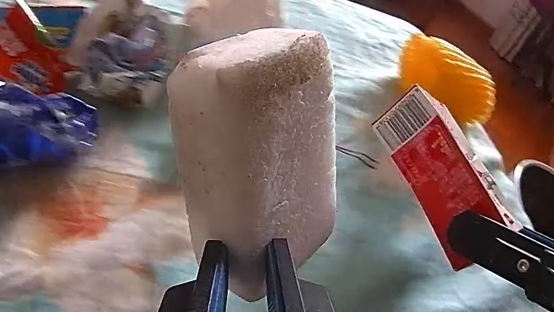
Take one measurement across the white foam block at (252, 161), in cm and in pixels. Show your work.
Real span ≈ 4.8 cm
Endpoints: (177, 169), (335, 154)
Span in pixels = √((335 - 177)² + (169 - 154)²) = 159 px
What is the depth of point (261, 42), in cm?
10.7
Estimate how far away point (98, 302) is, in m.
0.139
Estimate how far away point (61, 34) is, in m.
0.195
